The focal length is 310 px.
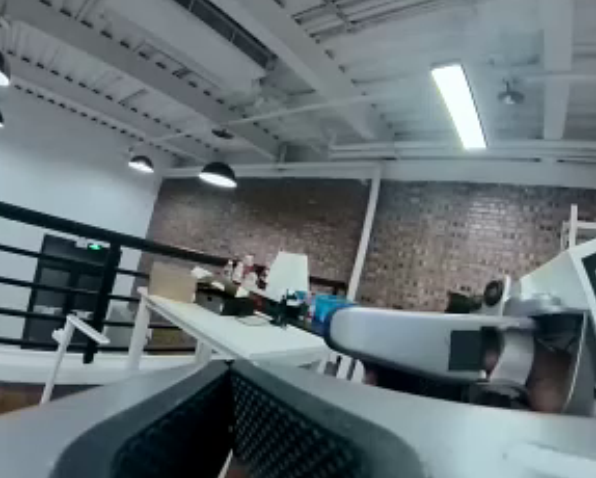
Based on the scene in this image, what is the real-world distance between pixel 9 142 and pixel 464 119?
7394 millimetres

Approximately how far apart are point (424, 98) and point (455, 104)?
47.83 inches

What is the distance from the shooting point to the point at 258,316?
1644 millimetres

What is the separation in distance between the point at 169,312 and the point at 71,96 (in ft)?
16.06

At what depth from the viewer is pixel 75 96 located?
13.242 ft

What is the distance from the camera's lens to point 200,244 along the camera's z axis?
619.7cm

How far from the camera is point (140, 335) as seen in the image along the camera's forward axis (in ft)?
4.87

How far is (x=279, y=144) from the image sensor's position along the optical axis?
5335 millimetres

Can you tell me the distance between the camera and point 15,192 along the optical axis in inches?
185.64

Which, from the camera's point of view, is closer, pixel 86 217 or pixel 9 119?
pixel 9 119

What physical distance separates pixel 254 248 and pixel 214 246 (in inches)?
41.19

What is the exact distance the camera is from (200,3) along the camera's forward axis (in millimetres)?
2033

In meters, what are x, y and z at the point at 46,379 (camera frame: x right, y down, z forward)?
(-1.454, 0.900, 1.437)

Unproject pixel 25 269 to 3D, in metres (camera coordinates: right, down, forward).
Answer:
(-5.735, 0.781, 5.153)

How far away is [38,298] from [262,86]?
6755 millimetres

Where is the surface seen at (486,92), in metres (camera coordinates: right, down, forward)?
(1.930, -1.384, 2.831)

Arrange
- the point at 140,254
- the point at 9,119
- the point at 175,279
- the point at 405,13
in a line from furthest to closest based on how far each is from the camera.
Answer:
the point at 140,254 → the point at 9,119 → the point at 405,13 → the point at 175,279

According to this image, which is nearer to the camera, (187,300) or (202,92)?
(187,300)

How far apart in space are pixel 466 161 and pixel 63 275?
798.0cm

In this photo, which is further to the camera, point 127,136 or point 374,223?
point 127,136

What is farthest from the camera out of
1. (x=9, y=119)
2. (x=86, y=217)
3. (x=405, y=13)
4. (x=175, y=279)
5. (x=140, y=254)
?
(x=140, y=254)

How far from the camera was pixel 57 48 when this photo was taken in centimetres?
298.4

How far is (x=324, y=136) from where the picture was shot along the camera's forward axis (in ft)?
13.61
